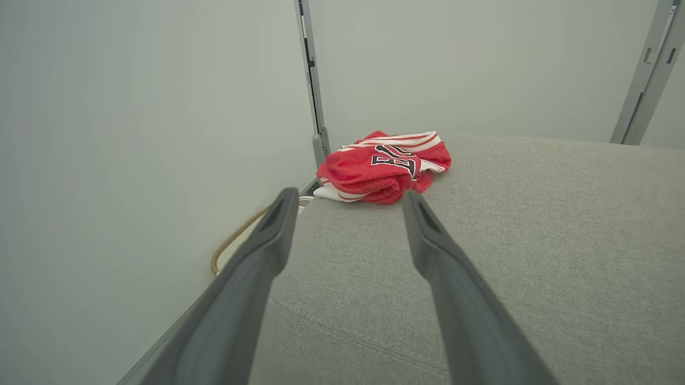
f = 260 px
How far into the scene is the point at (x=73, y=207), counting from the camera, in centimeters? 36.2 cm.
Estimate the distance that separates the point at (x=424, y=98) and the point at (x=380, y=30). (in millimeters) 266 mm.
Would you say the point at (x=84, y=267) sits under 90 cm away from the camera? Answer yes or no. Yes.
